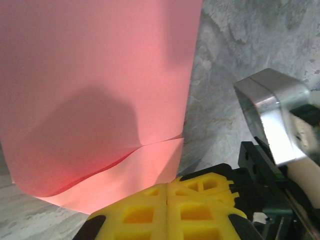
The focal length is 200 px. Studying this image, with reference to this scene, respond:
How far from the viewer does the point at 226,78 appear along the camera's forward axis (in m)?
0.175

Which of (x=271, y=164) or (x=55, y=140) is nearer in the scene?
(x=55, y=140)

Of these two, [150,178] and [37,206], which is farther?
[150,178]

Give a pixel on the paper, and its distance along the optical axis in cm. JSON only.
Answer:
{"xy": [100, 75], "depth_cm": 8.7}

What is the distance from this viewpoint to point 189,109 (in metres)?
0.146

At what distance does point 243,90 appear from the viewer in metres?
0.108

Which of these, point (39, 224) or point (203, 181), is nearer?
point (39, 224)

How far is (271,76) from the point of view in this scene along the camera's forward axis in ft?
0.345

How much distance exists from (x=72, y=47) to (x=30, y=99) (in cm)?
2.5

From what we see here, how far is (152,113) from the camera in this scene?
118 millimetres

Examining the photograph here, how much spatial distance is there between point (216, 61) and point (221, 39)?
0.017 meters

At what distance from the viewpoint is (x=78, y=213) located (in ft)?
0.323

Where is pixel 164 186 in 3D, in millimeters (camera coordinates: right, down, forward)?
(1, 29, 85)

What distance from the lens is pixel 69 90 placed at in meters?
0.079

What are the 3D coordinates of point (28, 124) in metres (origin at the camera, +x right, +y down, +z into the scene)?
(-0.049, 0.001, 0.072)

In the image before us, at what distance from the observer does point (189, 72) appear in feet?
0.437

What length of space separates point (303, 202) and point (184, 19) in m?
0.126

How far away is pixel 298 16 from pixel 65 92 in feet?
1.148
